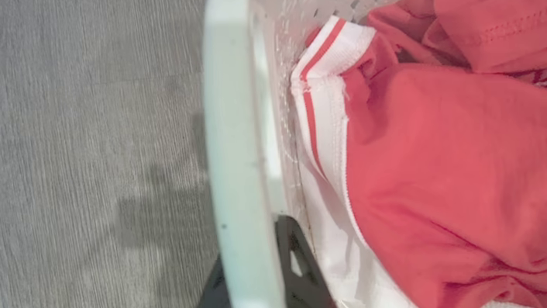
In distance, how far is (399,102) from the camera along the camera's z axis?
16.2 cm

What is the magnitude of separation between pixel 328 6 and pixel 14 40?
327 mm

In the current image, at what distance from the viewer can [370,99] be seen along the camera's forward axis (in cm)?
17.3

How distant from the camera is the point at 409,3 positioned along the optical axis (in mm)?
188

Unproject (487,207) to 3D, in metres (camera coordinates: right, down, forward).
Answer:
(0.093, 0.023, 0.162)

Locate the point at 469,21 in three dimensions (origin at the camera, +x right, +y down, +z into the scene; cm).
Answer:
(7.9, -5.3, 15.4)

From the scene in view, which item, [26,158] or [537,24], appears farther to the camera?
[26,158]

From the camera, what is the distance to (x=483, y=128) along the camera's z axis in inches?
6.34

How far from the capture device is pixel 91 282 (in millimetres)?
355

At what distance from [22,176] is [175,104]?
159 mm

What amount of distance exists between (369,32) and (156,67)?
24.9 cm

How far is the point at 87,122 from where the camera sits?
0.360 meters

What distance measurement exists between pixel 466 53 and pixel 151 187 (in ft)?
0.957

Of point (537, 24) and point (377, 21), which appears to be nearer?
point (537, 24)

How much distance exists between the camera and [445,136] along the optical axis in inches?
6.37

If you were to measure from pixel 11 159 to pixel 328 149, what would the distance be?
332mm

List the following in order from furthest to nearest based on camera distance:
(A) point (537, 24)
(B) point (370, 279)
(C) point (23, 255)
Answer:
(C) point (23, 255) → (B) point (370, 279) → (A) point (537, 24)

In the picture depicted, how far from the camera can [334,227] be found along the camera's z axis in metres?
0.173

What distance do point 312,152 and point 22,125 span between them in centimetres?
31.7

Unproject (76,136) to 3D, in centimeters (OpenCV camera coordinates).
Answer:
(-18.5, -1.7, 35.9)

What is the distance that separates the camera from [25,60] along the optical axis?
359 millimetres

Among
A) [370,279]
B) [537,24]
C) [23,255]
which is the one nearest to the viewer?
[537,24]

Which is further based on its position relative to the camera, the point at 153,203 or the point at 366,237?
the point at 153,203
